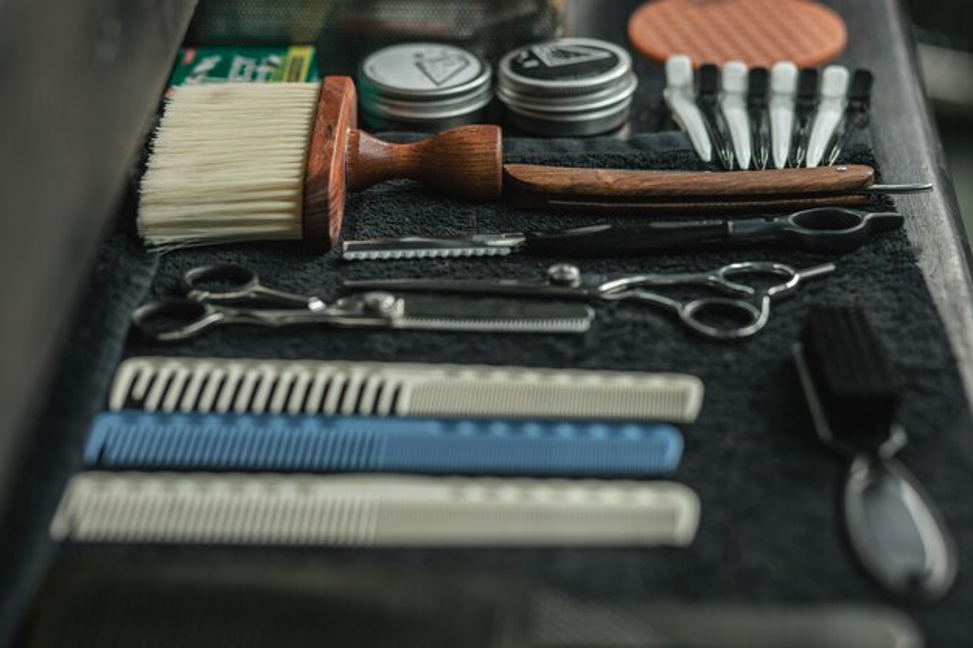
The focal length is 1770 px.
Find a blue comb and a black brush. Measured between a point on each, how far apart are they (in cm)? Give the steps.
Blue comb: pixel (383, 443), depth ≈ 56.0 cm
Black brush: pixel (869, 454), depth ≈ 54.8 cm
Gap in the image plane ≈ 15.1 cm
Depth gap = 56.0 - 54.8 = 1.2 cm
Total distance = √(gap in the image plane² + depth gap²) = √(15.1² + 1.2²) = 15.1 cm
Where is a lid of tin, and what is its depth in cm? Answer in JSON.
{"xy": [564, 69], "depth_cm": 74.7}
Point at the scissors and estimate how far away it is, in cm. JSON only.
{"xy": [641, 289], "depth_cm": 63.2}
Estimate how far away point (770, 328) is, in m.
0.612
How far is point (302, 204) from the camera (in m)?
0.647
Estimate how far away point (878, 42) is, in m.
0.822
